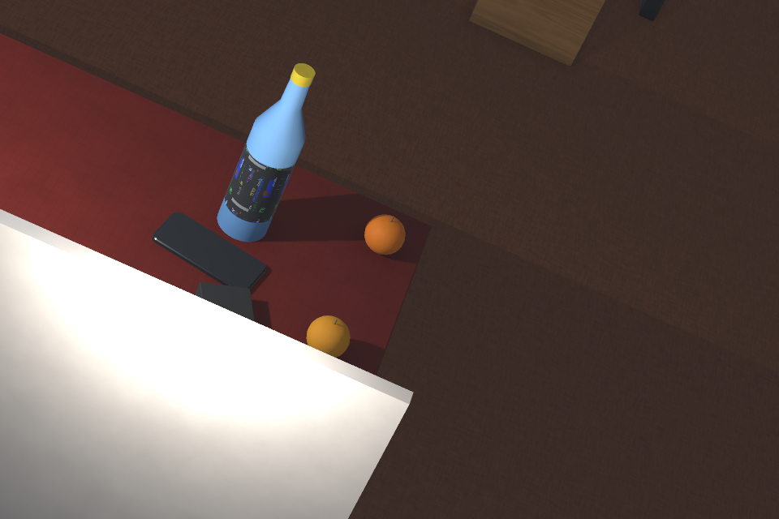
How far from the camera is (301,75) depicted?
2.693m

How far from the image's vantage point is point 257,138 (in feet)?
9.047

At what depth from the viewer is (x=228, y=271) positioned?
9.213 ft

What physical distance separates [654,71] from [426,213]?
0.962m

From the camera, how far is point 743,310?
435.8cm

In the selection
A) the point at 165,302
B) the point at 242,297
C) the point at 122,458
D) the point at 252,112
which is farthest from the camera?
the point at 252,112

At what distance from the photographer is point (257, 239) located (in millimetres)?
2883

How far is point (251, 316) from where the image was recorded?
2739 millimetres

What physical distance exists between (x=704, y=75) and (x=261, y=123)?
2.425m

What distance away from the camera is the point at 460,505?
3669 mm

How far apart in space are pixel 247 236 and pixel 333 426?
0.699 meters

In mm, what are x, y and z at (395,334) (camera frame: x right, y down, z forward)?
(12, 149, 3929)

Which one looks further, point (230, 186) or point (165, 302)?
point (230, 186)

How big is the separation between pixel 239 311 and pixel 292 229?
0.231 meters

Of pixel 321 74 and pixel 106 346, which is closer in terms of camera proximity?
pixel 106 346

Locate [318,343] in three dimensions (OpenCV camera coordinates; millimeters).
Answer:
(-98, 116, 2729)

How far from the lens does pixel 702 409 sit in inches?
160.85

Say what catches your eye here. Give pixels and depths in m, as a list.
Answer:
- bottle (266, 162): 2.770 m
